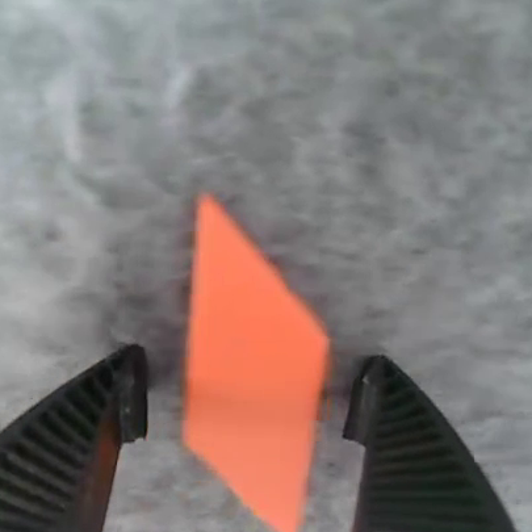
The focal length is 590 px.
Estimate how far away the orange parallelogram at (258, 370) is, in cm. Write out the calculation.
Physical size ≈ 2.9 cm
Edge pixels: (186, 365), (327, 375)
Size in pixels = √((327 - 186)² + (375 - 365)²) = 141 px
Depth = focal length × physical size / size in pixels = 590 × 2.9 / 141 = 12.1 cm
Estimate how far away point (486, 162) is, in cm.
11.0
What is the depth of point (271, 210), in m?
0.112
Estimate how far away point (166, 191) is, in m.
0.111
